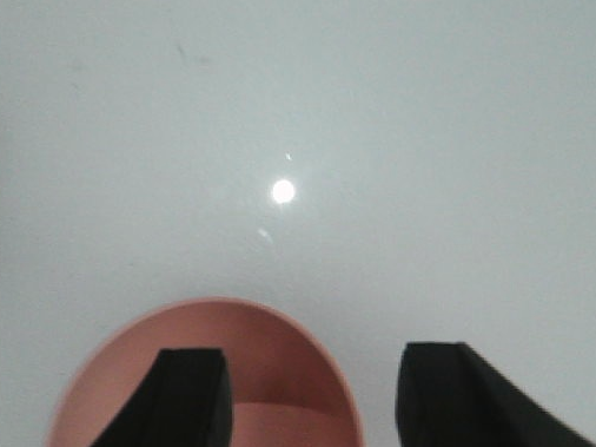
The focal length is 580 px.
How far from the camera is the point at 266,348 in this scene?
0.276m

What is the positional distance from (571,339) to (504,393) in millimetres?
244

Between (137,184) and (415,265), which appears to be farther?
(137,184)

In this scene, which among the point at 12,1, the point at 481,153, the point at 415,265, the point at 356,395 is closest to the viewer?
the point at 356,395

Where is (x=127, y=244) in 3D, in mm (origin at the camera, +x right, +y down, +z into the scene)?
(-102, 13, 349)

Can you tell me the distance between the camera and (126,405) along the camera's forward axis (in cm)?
9.3

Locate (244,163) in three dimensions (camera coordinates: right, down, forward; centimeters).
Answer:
(-3.4, -3.8, 37.1)

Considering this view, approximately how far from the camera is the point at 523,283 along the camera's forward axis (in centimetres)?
32.1

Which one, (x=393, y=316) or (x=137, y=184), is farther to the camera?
(x=137, y=184)

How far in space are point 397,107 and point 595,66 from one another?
0.438ft

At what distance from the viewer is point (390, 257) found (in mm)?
333

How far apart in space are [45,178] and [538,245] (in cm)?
30.5

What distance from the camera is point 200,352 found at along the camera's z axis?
4.26 inches

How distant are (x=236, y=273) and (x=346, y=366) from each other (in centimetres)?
8.3

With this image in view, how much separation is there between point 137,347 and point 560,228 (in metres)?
0.241

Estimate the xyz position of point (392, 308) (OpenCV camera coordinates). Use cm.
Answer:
(5.2, 4.7, 31.8)

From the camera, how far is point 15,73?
0.420 m

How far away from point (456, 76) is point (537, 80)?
5.2 cm

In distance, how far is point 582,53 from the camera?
393mm

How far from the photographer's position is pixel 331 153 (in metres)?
0.370

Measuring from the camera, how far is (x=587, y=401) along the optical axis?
11.42 inches

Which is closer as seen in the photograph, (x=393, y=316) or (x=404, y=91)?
(x=393, y=316)

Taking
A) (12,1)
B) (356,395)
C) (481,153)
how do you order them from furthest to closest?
(12,1)
(481,153)
(356,395)
